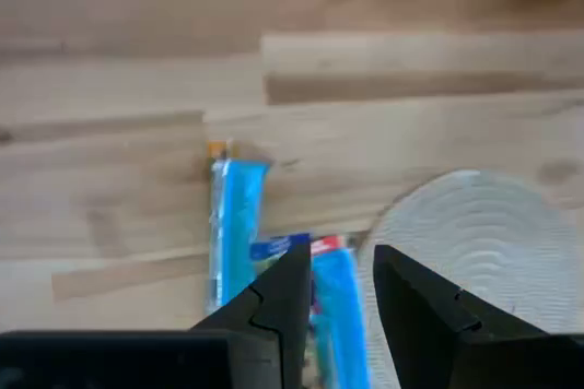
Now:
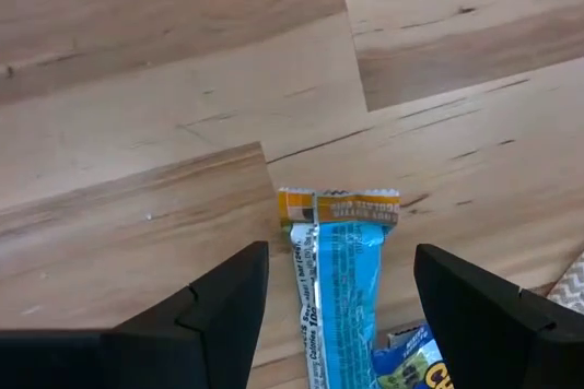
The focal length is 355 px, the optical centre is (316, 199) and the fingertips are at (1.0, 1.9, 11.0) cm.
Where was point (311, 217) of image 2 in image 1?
[224, 156]
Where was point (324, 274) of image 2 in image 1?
[226, 187]
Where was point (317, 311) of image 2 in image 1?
[220, 210]
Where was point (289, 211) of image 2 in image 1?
[212, 153]
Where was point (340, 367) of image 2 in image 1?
[231, 243]
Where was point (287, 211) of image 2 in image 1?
[211, 152]
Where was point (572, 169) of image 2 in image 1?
[382, 161]
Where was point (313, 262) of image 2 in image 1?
[221, 179]
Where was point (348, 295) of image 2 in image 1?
[239, 201]
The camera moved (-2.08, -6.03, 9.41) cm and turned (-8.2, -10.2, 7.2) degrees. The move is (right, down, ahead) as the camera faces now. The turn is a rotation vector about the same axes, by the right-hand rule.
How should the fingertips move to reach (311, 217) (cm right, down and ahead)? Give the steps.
Match in image 1: (224, 156)
Lens distortion: small
Without the rotation = (224, 156) rotated by (8.2, 10.2, -7.2) degrees = (280, 113)
Shift in y = 113 - 217 = -104 px
Pixels from centre = 113 - 199 = -86 px
Depth = (focal length · move down - pixels from centre · move ahead) / shift = (355 · (-6.03) - (-86) · 9.41) / (-104) = (-2140.65 - (-809.26)) / (-104) = -1331.39 / (-104) = 12.8 cm
Right of the camera = (x - centre x) · depth / focal length = (311 - 316) · 12.8 / 355 = -0.2 cm
Down from the camera = (y - centre y) · depth / focal length = (217 - 199) · 12.8 / 355 = 0.6 cm
Offset = (right, down, depth) - fingertips = (-0.2, 0.6, 12.8) - (1.0, 1.9, 11.0) = (-1.2, -1.3, 1.8) cm
Is that point where the fingertips would close? no
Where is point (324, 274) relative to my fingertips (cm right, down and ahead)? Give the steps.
Match in image 1: (226, 187)
Lens distortion: small
Without the rotation = (226, 187) rotated by (8.2, 10.2, -7.2) degrees = (286, 144)
Shift in y = 144 - 274 = -130 px
Pixels from centre = 144 - 199 = -55 px
Depth = (focal length · move down - pixels from centre · move ahead) / shift = (355 · (-6.03) - (-55) · 9.41) / (-130) = (-2140.65 - (-517.55)) / (-130) = -1623.1 / (-130) = 12.5 cm
Right of the camera = (x - centre x) · depth / focal length = (324 - 316) · 12.5 / 355 = 0.3 cm
Down from the camera = (y - centre y) · depth / focal length = (274 - 199) · 12.5 / 355 = 2.6 cm
Offset = (right, down, depth) - fingertips = (0.3, 2.6, 12.5) - (1.0, 1.9, 11.0) = (-0.7, 0.7, 1.5) cm
Is that point where the fingertips would close? maybe
